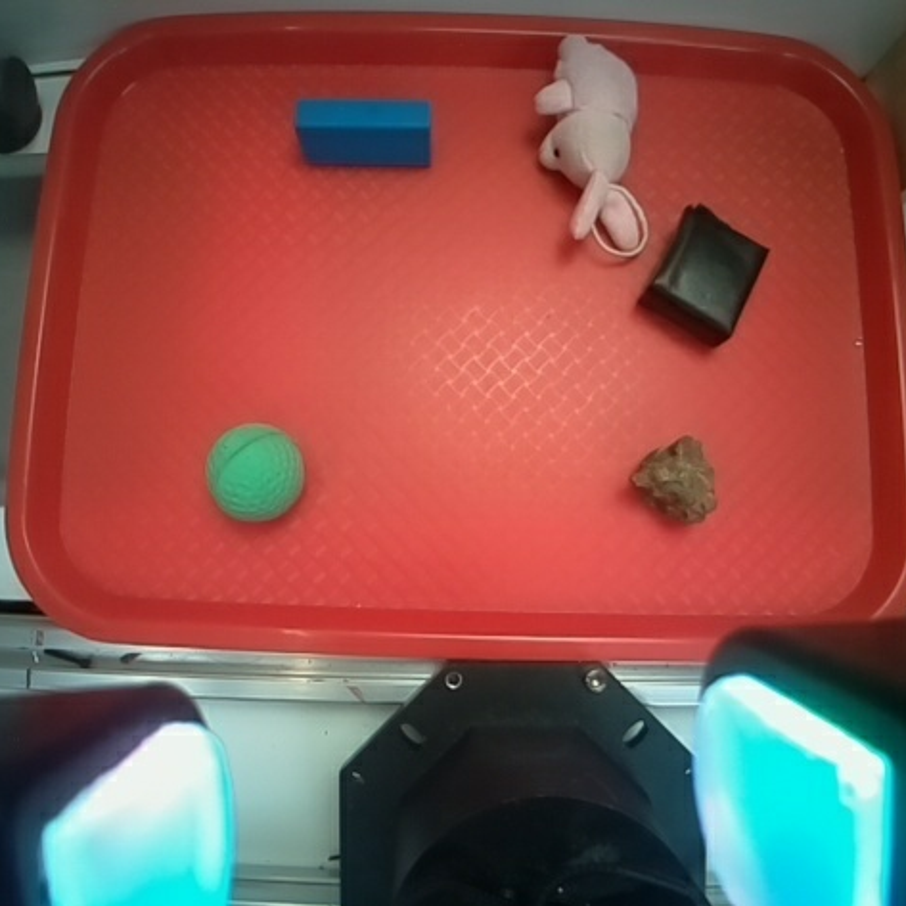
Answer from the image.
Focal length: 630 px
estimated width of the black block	0.041 m
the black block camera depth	0.274 m
